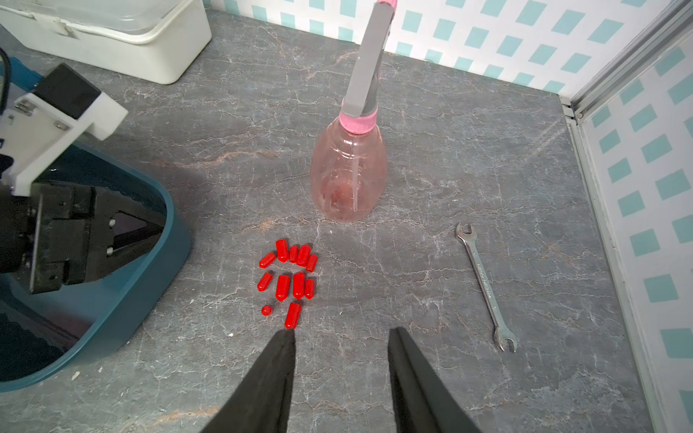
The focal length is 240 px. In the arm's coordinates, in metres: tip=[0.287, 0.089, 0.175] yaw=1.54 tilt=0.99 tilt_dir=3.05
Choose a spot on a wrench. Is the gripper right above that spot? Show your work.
Wrench: at (504, 337)
Spot straight below the gripper: (327, 354)
Offset right in the image ≈ 0.188 m
Offset up in the image ≈ 0.016 m
Image right, in the arm's axes = (cos(yaw), sin(yaw)) = (cos(1.54), sin(1.54)) = (0.031, 1.000)
Image up, in the arm's axes = (-sin(yaw), cos(yaw)) = (-1.000, 0.031)
Move = offset right * image right + offset up * image up = 0.188 * (0.031, 1.000) + 0.016 * (-1.000, 0.031) = (-0.010, 0.188) m
Goal = tip + move = (0.287, 0.089) + (-0.010, 0.188) = (0.277, 0.277) m
Distance to move = sqrt((-0.010)^2 + 0.188^2) = 0.188 m
Lined up (within 0.02 m)? 0.188 >= 0.02, so no
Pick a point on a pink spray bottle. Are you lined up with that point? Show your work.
Pink spray bottle: at (350, 157)
Spot straight below the gripper: (327, 354)
Offset right in the image ≈ 0.012 m
Offset up in the image ≈ 0.144 m
Image right, in the arm's axes = (cos(yaw), sin(yaw)) = (cos(1.54), sin(1.54)) = (0.031, 1.000)
Image up, in the arm's axes = (-sin(yaw), cos(yaw)) = (-1.000, 0.031)
Move = offset right * image right + offset up * image up = 0.012 * (0.031, 1.000) + 0.144 * (-1.000, 0.031) = (-0.144, 0.016) m
Goal = tip + move = (0.287, 0.089) + (-0.144, 0.016) = (0.143, 0.105) m
Distance to move = sqrt((-0.144)^2 + 0.016^2) = 0.145 m
Lined up (within 0.02 m)? 0.145 >= 0.02, so no
